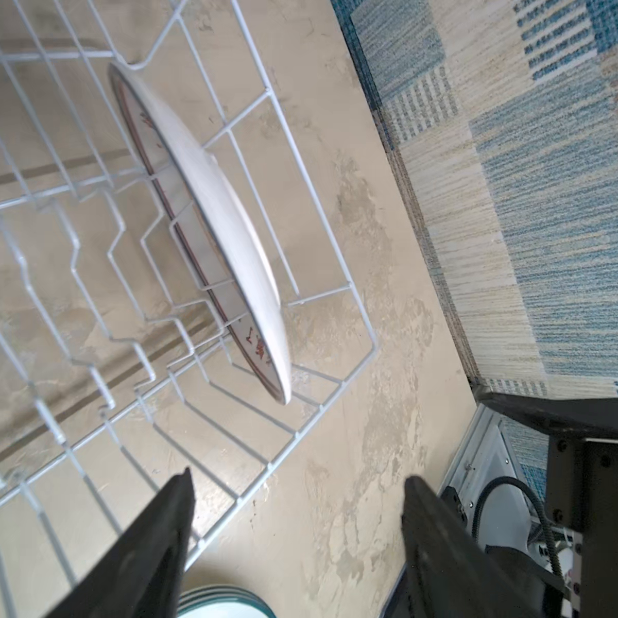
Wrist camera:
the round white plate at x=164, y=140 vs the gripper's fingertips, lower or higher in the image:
Higher
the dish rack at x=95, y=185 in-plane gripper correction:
Left: 15.8 centimetres; up: 4.2 centimetres
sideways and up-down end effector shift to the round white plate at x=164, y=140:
Left: 5.0 centimetres; up: 8.0 centimetres
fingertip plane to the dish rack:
21.3 centimetres
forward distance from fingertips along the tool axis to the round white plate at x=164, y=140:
7.7 centimetres
